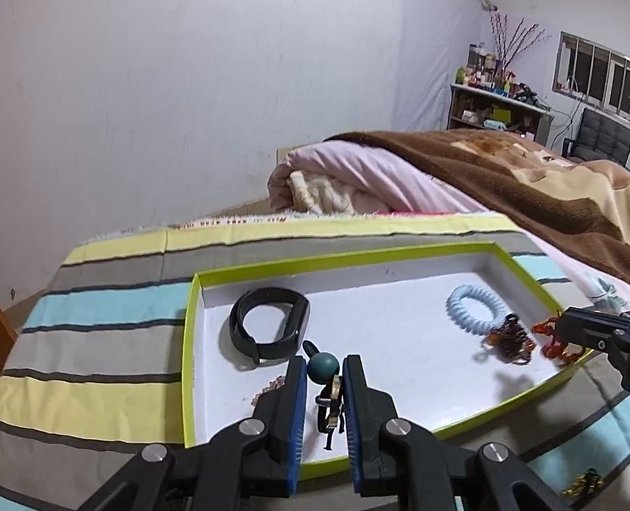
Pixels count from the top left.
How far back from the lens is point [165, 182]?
About 109cm.

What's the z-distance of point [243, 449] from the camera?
About 6cm.

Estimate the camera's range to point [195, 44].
About 89cm.

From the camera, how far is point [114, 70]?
About 76cm.

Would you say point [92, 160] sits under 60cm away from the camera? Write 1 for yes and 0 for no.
0

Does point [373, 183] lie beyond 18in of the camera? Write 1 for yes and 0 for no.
1

